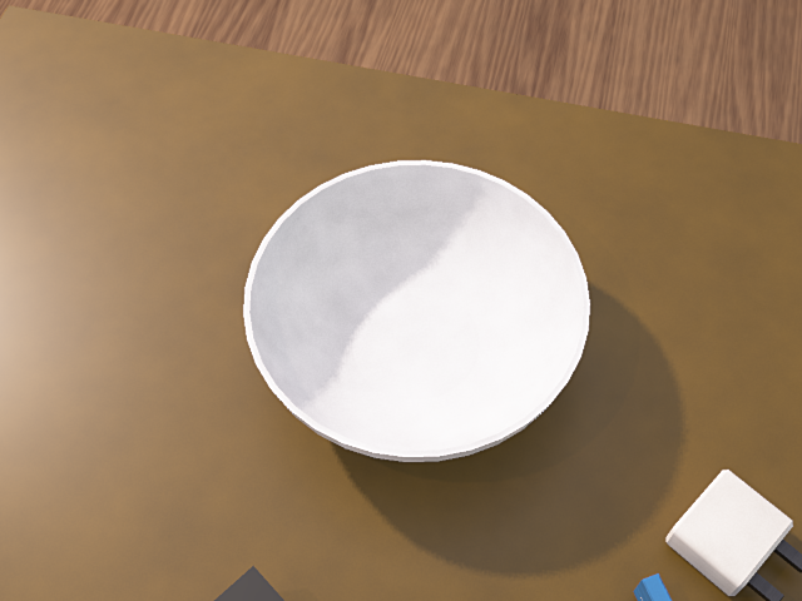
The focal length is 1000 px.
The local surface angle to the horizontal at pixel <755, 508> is 0°.
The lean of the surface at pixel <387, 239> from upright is 49°.
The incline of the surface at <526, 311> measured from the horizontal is 40°.
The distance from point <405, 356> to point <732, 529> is 18 centimeters.
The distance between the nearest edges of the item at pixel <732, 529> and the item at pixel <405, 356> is 8 centimeters.
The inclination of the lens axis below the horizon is 59°.
